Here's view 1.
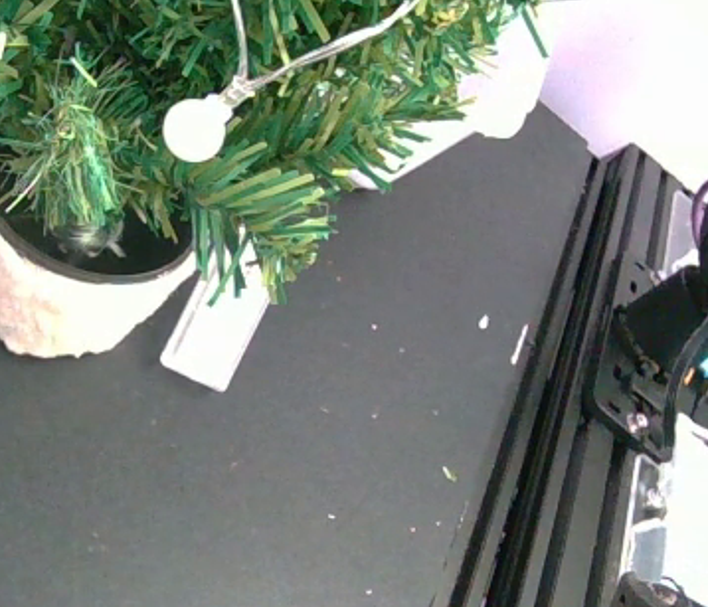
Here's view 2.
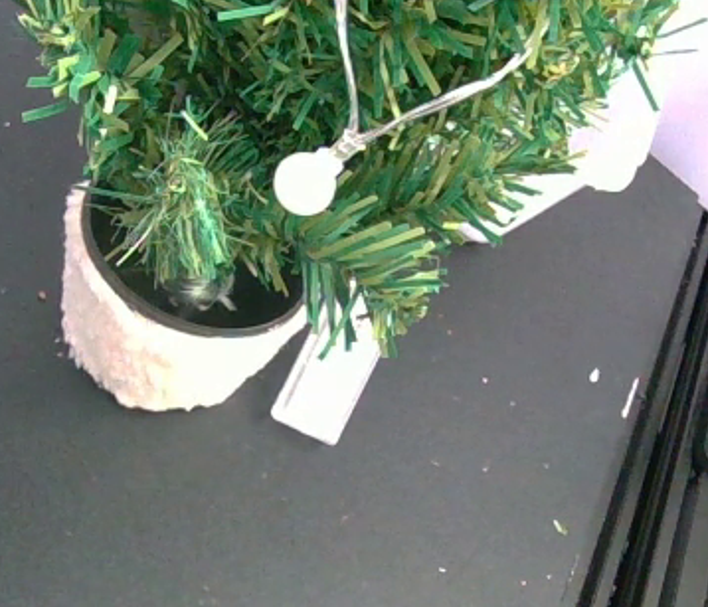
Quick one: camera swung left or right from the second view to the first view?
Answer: right
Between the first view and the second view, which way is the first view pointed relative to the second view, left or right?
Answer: right
